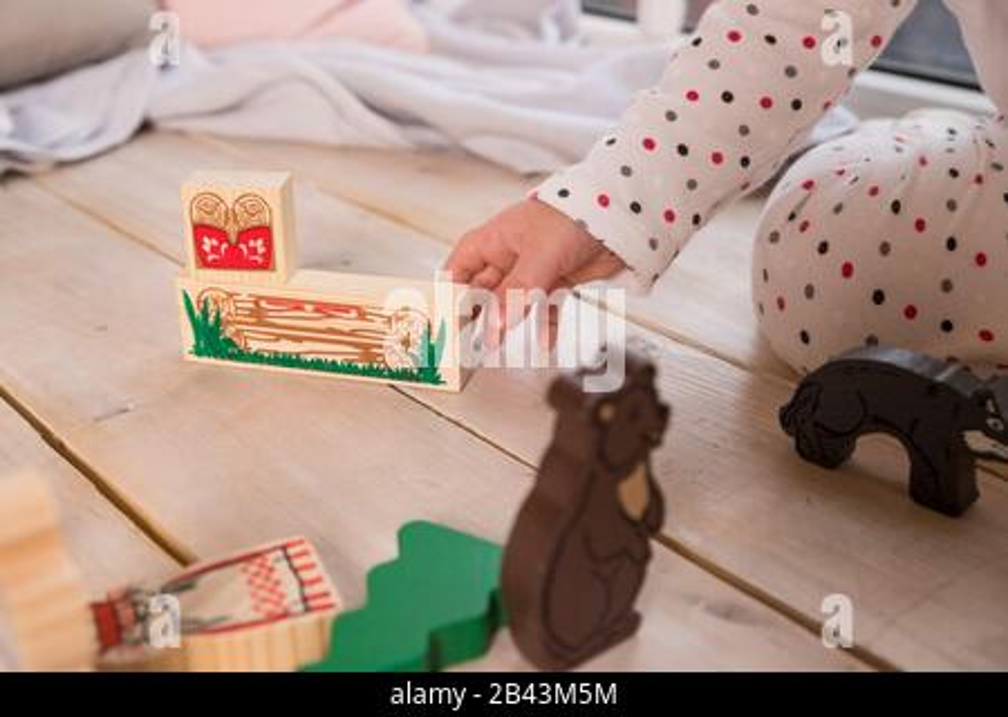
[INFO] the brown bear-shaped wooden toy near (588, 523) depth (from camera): 18.0 inches.
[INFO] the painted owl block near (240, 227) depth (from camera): 23.8 inches.
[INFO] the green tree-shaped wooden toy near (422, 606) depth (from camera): 19.1 inches.
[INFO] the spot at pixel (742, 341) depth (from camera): 25.7 inches.
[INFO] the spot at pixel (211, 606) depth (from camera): 18.9 inches.
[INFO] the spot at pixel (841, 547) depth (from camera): 20.7 inches.
